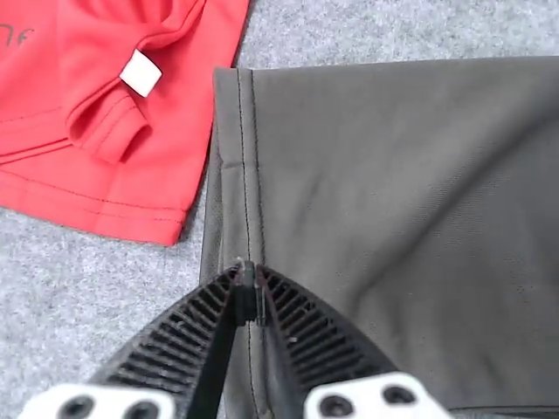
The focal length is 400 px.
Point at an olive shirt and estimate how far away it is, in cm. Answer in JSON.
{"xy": [392, 218], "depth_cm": 18.1}
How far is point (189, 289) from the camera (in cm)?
19.0
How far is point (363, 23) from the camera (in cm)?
19.8
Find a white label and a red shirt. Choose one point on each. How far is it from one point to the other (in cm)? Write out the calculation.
White label: at (140, 73), depth ≈ 19.0 cm
Red shirt: at (86, 87), depth ≈ 18.9 cm
Gap in the image plane ≈ 2.6 cm
Depth gap = 19.0 − 18.9 = 0.1 cm
Total distance = √(gap in the image plane² + depth gap²) = √(2.6² + 0.1²) = 2.6 cm
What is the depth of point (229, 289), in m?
0.11
